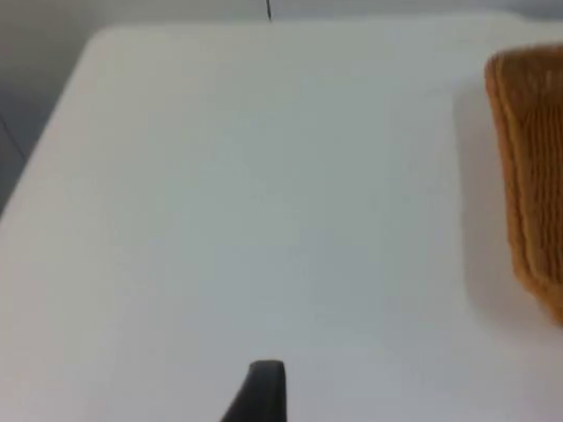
Q: How far back from the lens is point x=89, y=242 in centimetres? No need to be exact.
A: Roughly 55 centimeters from the viewpoint.
Q: Can you measure point x=280, y=48 to point x=89, y=242 in centimetres? No need to be exact.
A: Estimated: 34 centimeters.
Q: need distance point x=310, y=24 to point x=540, y=72
[centimetres] No need to be exact.
A: Just about 29 centimeters.
Q: Please verify whether the lens is less than 100 centimeters from point x=341, y=236.
A: yes
Q: From the camera's point of view, how much farther is point x=310, y=24 than point x=464, y=225 in centimetres? No need to be exact.
A: It's 25 centimeters deeper.
Q: What's the length of the vector from point x=341, y=236 to point x=464, y=225 in centimetres? No need to be exact.
A: Somewhere around 10 centimeters.
